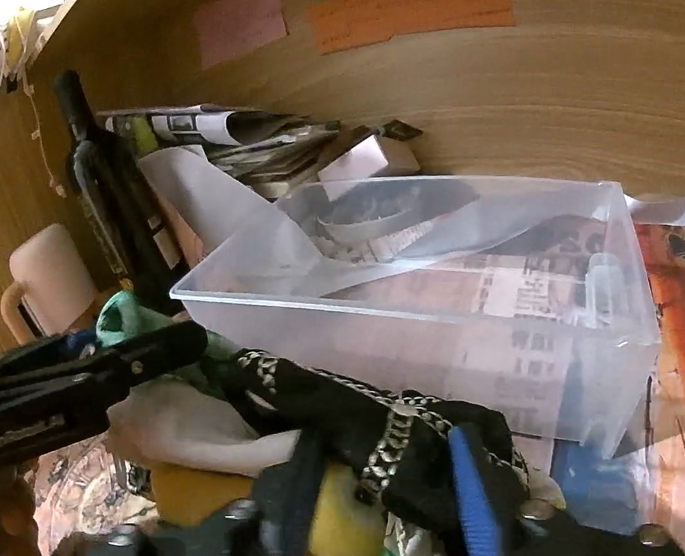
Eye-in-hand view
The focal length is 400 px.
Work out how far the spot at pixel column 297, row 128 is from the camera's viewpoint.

398mm

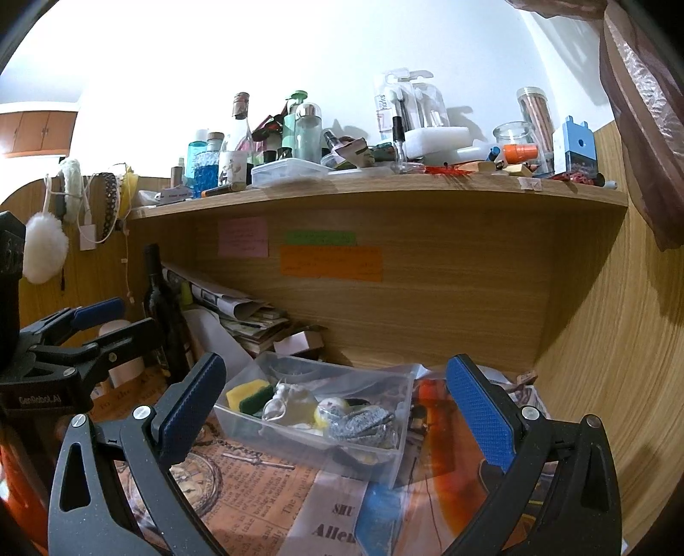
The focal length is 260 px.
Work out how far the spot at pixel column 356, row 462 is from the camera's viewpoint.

246mm

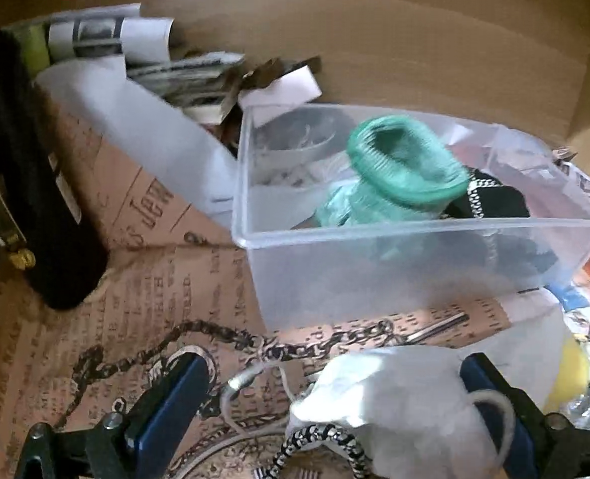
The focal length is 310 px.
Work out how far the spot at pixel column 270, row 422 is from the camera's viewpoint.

126mm

